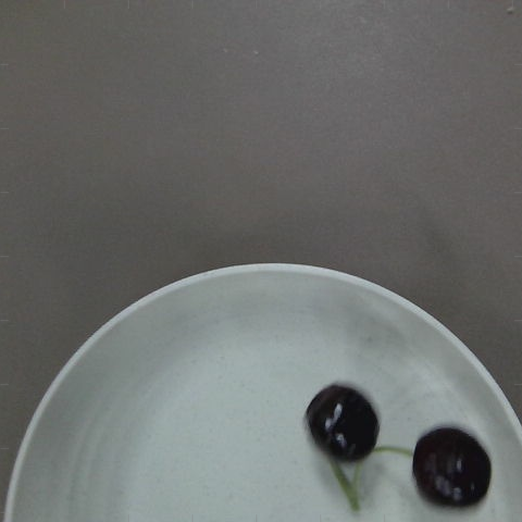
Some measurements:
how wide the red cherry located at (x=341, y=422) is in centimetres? 3.0 cm.
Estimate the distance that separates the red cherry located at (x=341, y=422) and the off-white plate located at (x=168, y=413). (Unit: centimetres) 7.1 cm.
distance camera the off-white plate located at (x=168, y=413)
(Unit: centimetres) 20.5 cm.
